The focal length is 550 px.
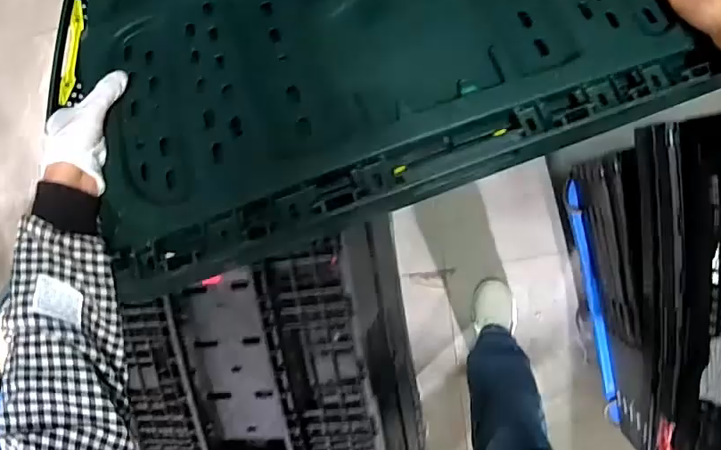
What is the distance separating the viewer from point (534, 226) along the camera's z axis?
49.08 inches

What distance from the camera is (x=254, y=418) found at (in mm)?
751

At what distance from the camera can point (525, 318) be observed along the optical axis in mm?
1282

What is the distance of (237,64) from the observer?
446 mm

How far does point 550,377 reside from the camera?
1292 mm

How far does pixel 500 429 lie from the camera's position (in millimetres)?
726

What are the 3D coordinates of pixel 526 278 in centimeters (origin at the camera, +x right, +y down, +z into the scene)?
(39.3, 13.1, 126.6)

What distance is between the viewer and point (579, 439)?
130.9cm

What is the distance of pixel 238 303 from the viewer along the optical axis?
2.398 feet

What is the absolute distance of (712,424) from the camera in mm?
571
